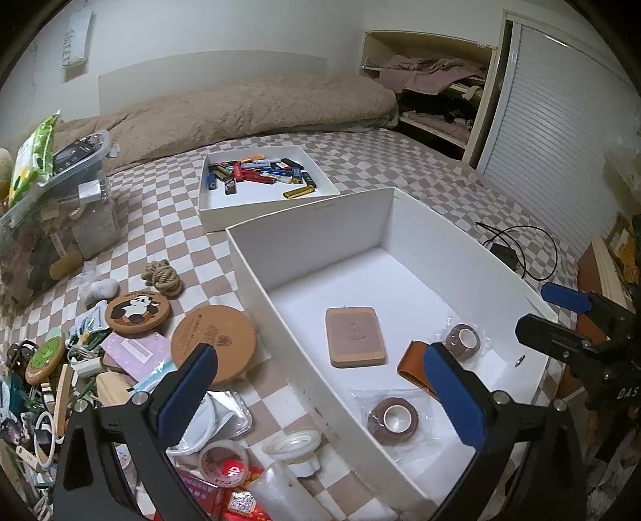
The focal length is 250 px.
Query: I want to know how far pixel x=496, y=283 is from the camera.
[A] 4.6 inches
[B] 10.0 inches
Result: B
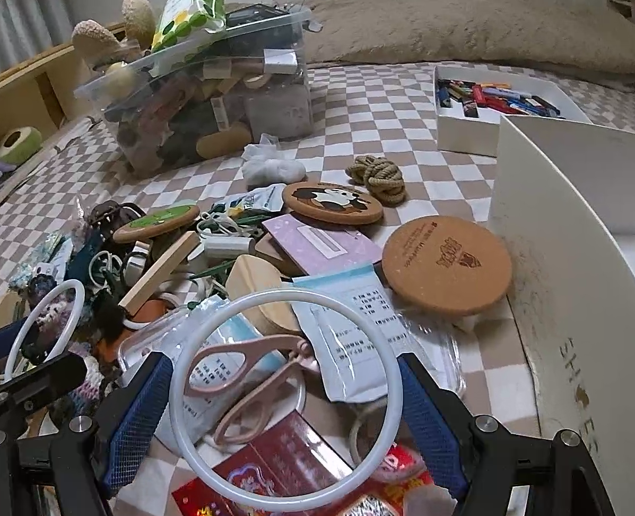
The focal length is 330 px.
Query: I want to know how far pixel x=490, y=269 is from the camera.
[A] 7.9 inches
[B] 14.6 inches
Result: A
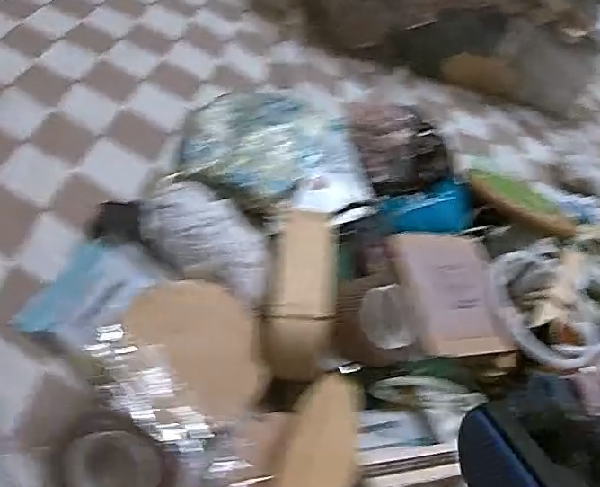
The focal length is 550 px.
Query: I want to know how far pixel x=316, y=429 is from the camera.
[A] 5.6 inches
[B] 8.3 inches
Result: B
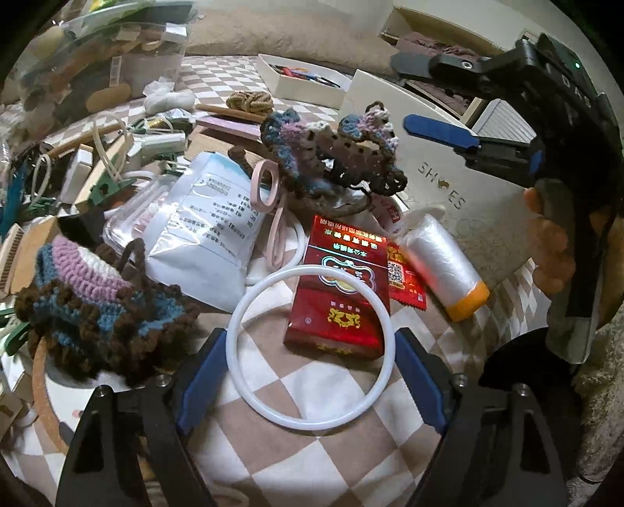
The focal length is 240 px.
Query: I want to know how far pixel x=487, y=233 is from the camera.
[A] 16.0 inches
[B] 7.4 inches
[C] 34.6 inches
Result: B
